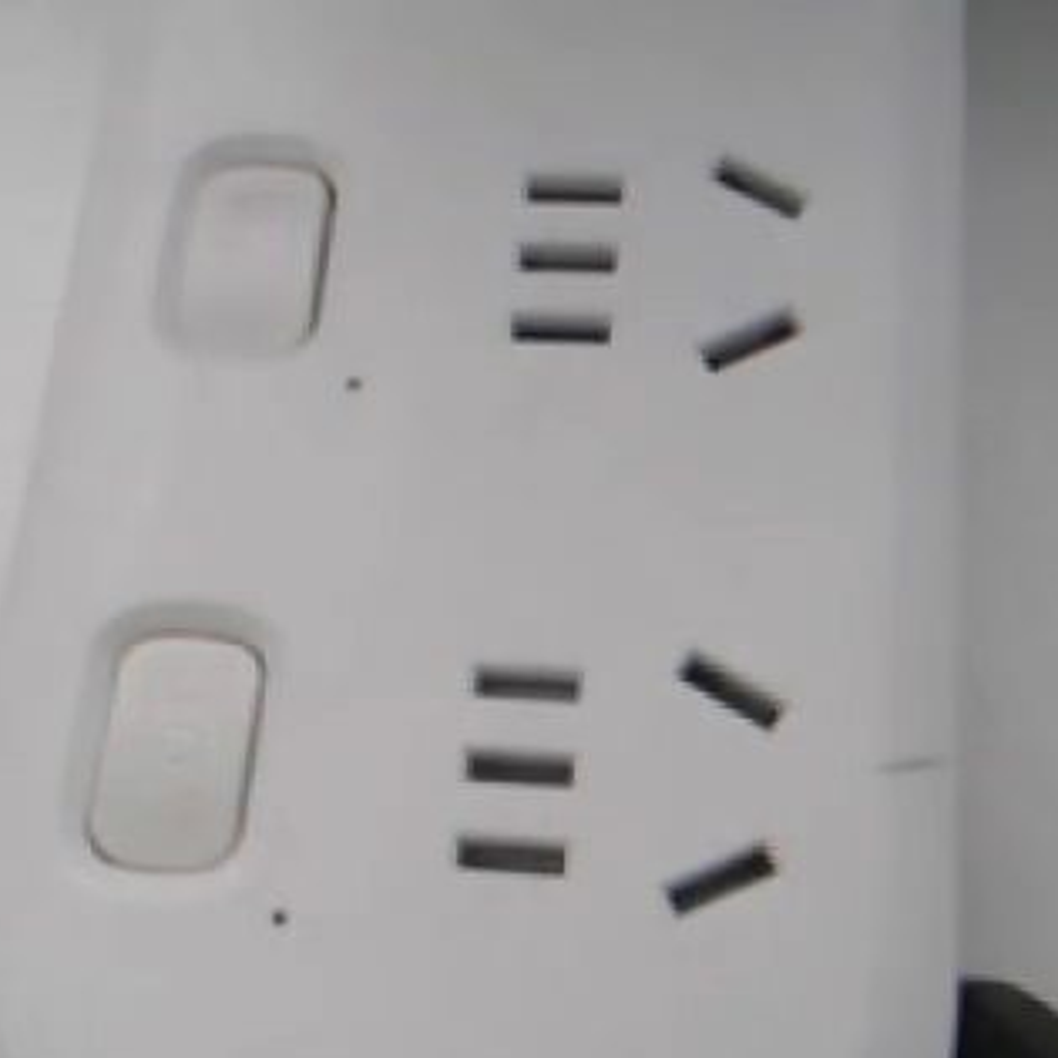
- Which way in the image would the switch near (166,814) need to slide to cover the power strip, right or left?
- Right
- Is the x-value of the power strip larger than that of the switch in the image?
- Yes
